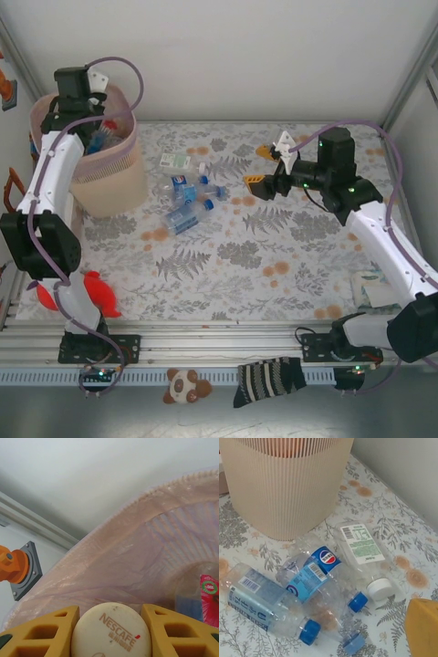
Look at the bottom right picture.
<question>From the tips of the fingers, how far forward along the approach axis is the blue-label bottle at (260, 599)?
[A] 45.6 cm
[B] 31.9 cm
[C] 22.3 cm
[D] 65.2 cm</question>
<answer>C</answer>
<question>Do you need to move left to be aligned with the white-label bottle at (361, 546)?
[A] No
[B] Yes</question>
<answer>A</answer>
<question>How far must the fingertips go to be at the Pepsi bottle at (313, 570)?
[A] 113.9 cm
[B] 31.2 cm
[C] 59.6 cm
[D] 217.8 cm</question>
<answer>B</answer>
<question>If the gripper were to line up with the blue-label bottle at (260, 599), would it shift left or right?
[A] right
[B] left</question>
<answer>B</answer>
